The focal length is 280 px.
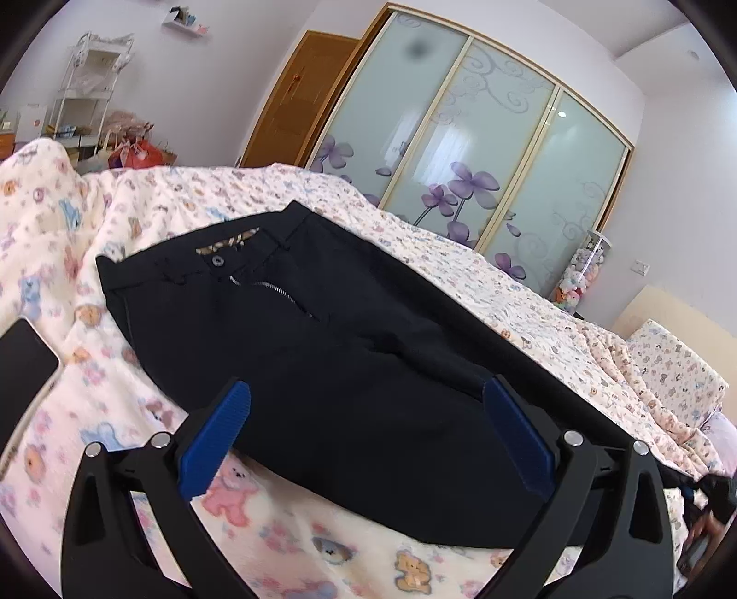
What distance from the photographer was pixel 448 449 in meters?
0.22

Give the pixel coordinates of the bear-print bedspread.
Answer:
[286,544]

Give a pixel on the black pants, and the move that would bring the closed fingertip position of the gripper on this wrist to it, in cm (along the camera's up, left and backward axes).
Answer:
(332, 350), offset (-1.0, 3.3, -12.7)

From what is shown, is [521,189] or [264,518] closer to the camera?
[264,518]

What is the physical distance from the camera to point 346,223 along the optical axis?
2.413ft

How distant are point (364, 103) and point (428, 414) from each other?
7.767 ft

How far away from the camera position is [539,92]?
153.3 cm

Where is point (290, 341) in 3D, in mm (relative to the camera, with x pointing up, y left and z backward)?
(-35, 69, -247)

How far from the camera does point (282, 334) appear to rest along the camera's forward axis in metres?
0.25

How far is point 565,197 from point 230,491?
2592 mm

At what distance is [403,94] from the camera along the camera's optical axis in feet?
5.90

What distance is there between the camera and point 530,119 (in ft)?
5.42

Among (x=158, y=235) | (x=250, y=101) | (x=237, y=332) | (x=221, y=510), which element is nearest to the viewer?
(x=221, y=510)

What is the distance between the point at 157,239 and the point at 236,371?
21.6 cm

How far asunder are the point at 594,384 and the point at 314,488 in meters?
0.82

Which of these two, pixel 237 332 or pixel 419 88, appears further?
pixel 419 88

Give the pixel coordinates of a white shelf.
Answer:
(88, 88)

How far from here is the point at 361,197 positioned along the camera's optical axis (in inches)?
45.55

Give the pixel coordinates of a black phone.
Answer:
(23,369)

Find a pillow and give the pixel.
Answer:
[673,369]

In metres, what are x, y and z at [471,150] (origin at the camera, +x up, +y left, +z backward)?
(1.173, -0.796, -1.866)

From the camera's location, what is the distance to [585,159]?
1.64m
